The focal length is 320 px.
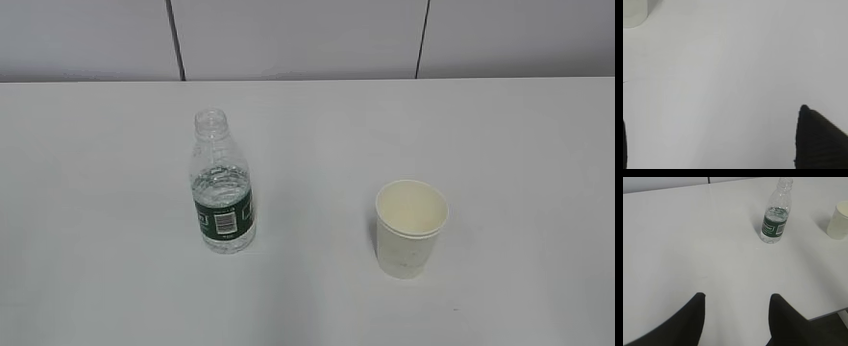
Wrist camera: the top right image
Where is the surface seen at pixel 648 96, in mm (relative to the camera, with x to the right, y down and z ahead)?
(-98, 13, 361)

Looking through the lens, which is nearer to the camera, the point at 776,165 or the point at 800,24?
the point at 776,165

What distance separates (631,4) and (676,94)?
0.390ft

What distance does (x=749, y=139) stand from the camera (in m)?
0.35

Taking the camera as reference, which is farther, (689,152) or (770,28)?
(770,28)

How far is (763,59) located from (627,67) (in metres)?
0.17

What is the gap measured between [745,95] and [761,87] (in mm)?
24

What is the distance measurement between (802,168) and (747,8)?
0.36m

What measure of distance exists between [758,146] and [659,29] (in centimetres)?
19.3

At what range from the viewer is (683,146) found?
33.7cm

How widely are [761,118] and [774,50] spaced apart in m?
0.10

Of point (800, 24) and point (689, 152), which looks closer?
point (689, 152)

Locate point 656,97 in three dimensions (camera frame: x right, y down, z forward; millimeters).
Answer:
(-89, 15, 361)

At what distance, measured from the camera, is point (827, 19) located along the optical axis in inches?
17.79

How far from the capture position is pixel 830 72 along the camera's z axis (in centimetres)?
40.8

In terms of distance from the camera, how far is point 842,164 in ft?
0.30

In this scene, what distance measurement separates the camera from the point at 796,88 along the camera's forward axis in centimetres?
39.0

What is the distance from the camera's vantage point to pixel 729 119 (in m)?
0.36

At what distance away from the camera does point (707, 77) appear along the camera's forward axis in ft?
1.25

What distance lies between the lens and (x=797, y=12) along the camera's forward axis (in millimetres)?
453

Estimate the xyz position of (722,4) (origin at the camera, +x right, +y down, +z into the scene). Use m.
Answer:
(-0.018, -0.110, 0.444)
